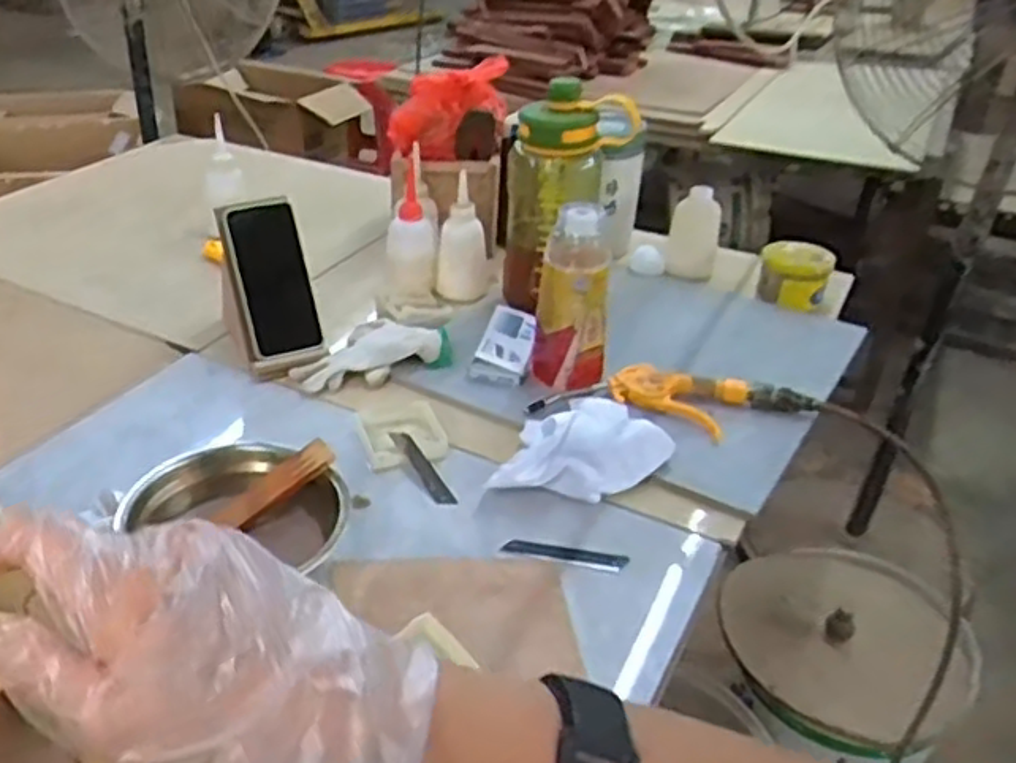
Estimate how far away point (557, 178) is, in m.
0.959
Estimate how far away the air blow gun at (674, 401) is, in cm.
87.6
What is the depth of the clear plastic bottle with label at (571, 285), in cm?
87.4
